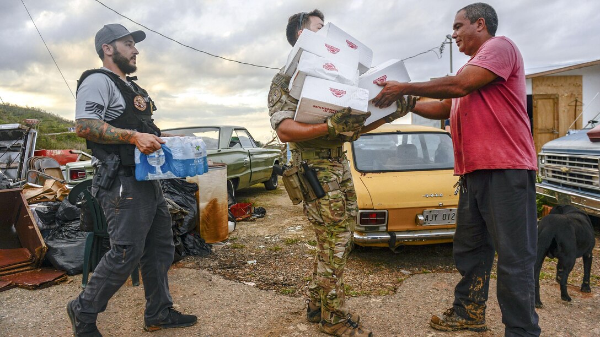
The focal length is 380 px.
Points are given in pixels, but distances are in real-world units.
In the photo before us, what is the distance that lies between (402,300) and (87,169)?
5410mm

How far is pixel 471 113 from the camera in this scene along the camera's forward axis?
2.38m

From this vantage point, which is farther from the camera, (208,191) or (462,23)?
(208,191)

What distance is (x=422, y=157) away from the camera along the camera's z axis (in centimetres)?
475

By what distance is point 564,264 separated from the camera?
120 inches

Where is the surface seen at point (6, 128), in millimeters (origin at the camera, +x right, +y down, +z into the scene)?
(-5854, -808, 7543)

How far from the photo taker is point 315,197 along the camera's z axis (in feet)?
8.10

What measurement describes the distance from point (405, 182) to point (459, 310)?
1.67 m

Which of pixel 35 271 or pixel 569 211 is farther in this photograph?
pixel 35 271

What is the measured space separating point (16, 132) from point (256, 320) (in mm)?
7523

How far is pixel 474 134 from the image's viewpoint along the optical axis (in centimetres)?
237

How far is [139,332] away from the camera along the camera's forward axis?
107 inches

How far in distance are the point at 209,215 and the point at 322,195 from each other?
283cm

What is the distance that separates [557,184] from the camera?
514 cm

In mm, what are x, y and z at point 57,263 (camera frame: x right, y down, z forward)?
(-2517, 986, 3920)

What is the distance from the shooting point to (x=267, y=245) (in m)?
4.95

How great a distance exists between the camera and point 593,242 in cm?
313

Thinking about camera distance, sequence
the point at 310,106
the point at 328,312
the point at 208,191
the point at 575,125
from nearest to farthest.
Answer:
the point at 310,106
the point at 328,312
the point at 208,191
the point at 575,125

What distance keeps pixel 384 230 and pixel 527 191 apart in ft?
5.68

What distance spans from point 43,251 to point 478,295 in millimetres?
4088

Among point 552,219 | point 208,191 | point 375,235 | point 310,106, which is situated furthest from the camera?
point 208,191

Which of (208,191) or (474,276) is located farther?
(208,191)

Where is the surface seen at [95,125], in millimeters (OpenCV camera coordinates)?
(-1202, -252, 2227)
